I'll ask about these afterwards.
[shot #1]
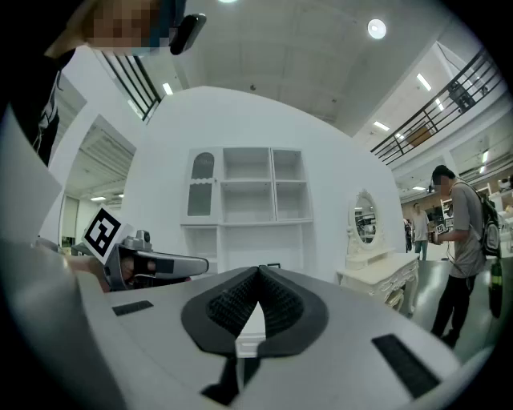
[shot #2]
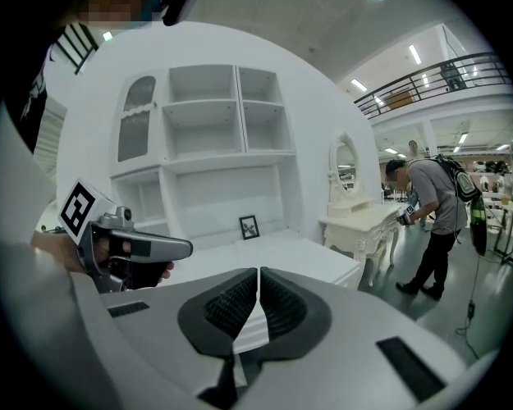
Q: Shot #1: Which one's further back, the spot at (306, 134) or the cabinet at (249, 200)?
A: the spot at (306, 134)
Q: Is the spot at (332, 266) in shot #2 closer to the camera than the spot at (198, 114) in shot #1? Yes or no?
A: yes
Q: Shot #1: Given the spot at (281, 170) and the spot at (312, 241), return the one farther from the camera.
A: the spot at (281, 170)
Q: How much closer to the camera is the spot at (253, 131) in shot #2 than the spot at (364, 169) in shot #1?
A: 56.2cm
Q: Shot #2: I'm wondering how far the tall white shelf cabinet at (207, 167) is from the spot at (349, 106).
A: 210.6cm
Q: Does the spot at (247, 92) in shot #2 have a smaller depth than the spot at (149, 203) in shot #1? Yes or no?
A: yes
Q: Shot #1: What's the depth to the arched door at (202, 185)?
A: 90.5cm
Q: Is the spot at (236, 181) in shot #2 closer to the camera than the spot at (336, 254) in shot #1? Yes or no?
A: yes
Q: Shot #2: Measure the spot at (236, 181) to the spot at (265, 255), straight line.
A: 53.0cm
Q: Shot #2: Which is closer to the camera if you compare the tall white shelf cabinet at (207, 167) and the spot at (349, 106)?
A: the tall white shelf cabinet at (207, 167)
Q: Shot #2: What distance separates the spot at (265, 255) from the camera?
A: 61.6cm
